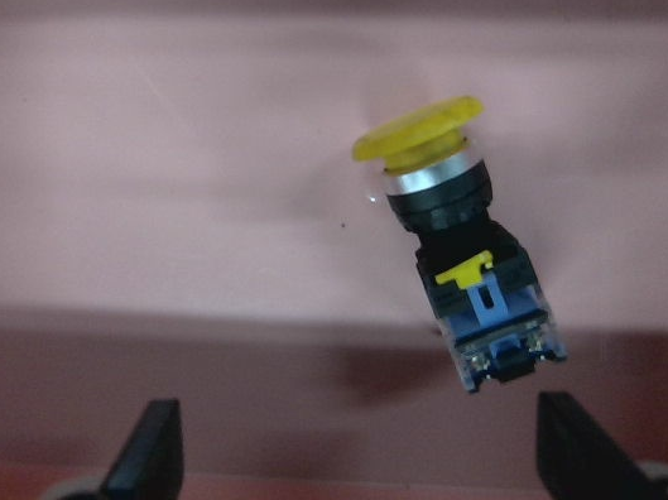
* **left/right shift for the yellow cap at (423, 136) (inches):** 0.7 to the right
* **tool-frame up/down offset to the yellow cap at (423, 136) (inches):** 2.9 up
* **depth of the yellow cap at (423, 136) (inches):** 5.9
